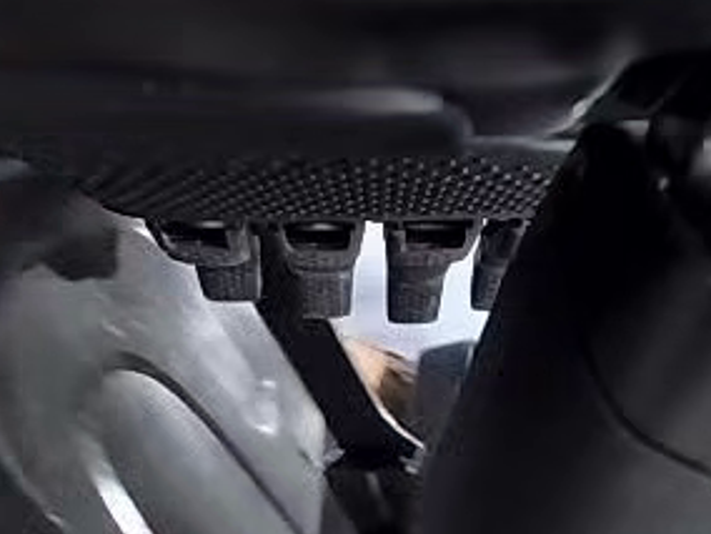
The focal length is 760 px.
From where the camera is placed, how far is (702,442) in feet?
0.177

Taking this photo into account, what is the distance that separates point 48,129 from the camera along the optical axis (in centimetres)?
6.7

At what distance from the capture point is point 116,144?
0.068 metres

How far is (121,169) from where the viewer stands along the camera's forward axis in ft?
0.271

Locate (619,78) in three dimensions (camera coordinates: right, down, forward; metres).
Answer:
(0.019, -0.013, 0.056)

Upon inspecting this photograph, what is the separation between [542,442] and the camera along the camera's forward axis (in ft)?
0.199

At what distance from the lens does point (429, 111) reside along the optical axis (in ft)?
0.195

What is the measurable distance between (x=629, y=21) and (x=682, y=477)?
0.106 feet

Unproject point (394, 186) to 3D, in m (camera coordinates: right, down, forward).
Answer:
(0.004, -0.009, 0.087)

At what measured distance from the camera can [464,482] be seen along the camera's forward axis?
0.068 m

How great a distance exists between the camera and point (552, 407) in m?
0.060

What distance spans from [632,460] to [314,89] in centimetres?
3.7

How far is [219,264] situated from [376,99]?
10.1cm

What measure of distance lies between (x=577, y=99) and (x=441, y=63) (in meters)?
0.011

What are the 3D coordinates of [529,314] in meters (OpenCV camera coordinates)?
(0.015, 0.004, 0.064)

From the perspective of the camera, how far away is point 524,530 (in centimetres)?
6.2
